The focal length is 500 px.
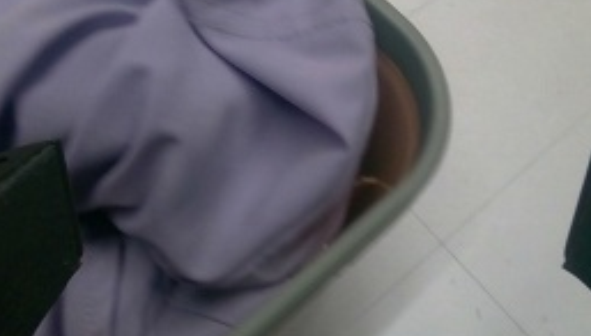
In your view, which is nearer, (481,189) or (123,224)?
(123,224)

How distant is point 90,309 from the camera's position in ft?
0.426

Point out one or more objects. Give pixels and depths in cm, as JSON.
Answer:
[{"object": "cloth", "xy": [148, 139], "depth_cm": 11.1}]

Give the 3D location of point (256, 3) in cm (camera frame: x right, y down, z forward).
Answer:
(-1.0, -4.3, 13.4)

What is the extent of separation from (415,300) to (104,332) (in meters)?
0.118

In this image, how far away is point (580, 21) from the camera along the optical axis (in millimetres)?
260

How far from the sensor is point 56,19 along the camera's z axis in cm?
12.0

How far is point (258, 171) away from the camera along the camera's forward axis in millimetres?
122

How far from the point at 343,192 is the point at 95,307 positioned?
0.238 ft

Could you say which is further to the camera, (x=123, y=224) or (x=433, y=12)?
(x=433, y=12)

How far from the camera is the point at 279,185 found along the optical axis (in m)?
0.121

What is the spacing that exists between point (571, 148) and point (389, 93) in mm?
129

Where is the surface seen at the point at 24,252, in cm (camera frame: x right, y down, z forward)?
(-3.9, 1.2, 7.1)

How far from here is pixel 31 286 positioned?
0.237 feet

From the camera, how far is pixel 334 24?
0.129 m

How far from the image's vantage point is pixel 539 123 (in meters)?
0.233

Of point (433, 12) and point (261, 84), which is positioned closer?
point (261, 84)

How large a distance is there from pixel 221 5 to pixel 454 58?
14.8 centimetres
